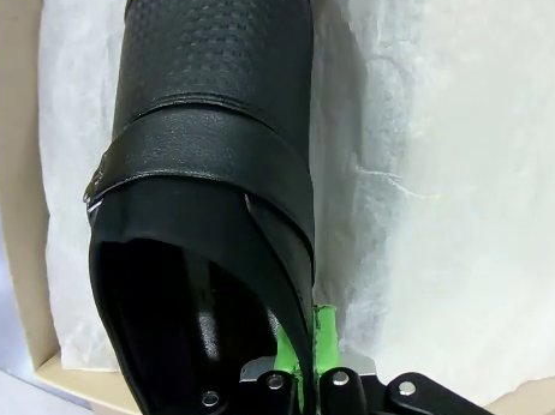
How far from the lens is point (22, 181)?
229mm

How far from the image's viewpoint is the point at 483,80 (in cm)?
15.8

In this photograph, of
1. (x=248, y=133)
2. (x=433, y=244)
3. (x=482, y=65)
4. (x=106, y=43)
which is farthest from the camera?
(x=106, y=43)

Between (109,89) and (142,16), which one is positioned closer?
(142,16)

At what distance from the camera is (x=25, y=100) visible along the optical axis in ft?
0.72

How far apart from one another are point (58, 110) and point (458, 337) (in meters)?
0.25

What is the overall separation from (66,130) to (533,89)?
241 mm

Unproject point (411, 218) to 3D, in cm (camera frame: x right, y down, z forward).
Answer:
(5.3, 0.5, 16.9)

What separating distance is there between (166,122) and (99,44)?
0.465 feet

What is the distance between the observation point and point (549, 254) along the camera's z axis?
228 millimetres

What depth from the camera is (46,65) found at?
220 millimetres

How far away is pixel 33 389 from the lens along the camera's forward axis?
1859 mm

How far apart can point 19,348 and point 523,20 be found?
90.39 inches

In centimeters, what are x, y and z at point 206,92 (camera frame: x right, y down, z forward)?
(-2.0, -3.1, 11.6)

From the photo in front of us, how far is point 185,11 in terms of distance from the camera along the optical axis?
0.12m

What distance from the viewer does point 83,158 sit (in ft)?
0.74

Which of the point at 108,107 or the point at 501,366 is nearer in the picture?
the point at 108,107

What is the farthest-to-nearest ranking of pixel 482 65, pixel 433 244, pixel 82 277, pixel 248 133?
1. pixel 82 277
2. pixel 433 244
3. pixel 482 65
4. pixel 248 133

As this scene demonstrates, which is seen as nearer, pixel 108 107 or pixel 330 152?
pixel 330 152

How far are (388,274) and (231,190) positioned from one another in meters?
0.10

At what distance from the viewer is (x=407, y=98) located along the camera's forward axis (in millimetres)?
155

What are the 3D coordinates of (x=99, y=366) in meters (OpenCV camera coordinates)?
(-0.121, 0.106, 0.264)

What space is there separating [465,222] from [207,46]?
0.430 feet
